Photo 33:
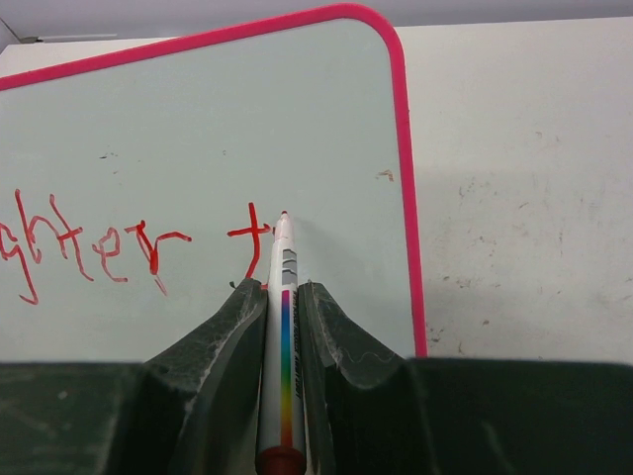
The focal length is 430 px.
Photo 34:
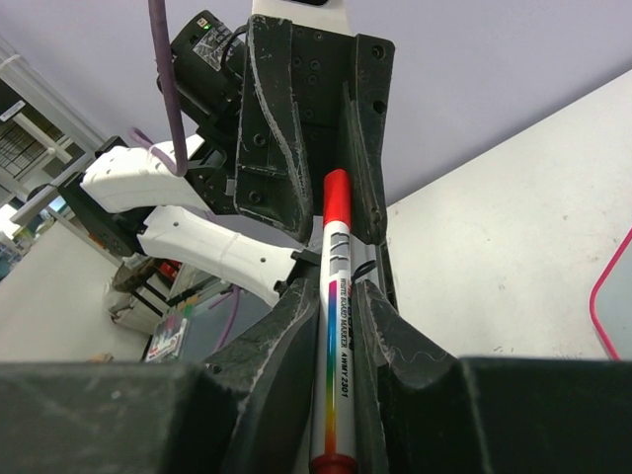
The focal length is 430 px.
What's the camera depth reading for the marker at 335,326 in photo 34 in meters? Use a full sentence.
The marker at 335,326 in photo 34 appears at a camera distance of 0.12 metres.

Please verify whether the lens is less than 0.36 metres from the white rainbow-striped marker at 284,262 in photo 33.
yes

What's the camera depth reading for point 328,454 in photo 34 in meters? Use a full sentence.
Point 328,454 in photo 34 lies at roughly 0.09 metres from the camera.

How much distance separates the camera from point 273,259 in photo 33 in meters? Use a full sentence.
The distance from the camera to point 273,259 in photo 33 comes out to 0.16 metres.

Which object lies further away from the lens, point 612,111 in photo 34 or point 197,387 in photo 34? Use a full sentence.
Between point 612,111 in photo 34 and point 197,387 in photo 34, the greater distance from the camera belongs to point 612,111 in photo 34.

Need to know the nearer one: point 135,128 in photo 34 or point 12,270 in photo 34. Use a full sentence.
From the camera's viewpoint, the closer of point 135,128 in photo 34 and point 12,270 in photo 34 is point 135,128 in photo 34.

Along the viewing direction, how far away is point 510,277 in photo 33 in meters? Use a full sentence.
Point 510,277 in photo 33 is at a depth of 0.35 metres.

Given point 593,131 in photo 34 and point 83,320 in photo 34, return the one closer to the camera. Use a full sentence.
Comparing how far point 593,131 in photo 34 and point 83,320 in photo 34 are from the camera, the nearer is point 593,131 in photo 34.

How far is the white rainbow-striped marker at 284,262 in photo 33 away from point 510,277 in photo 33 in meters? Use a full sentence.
The white rainbow-striped marker at 284,262 in photo 33 and point 510,277 in photo 33 are 0.26 metres apart.

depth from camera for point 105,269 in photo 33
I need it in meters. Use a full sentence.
The depth of point 105,269 in photo 33 is 0.24 metres.

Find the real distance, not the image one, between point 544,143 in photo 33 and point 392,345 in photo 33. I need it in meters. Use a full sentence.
distance from point 544,143 in photo 33 to point 392,345 in photo 33 is roughly 0.28 metres

